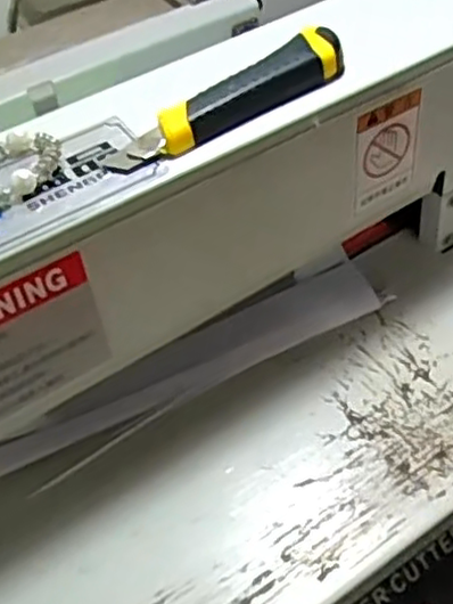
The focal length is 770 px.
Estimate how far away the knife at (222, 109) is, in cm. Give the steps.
Edge pixels: (107, 170), (339, 42)
True size parallel to the image plane ≈ 15.5 cm
Size in pixels = √((339 − 107)² + (170 − 42)²) = 265 px
Distance = focal length × true size ÷ size in pixels = 770 × 15.5 ÷ 265 = 45.0 cm
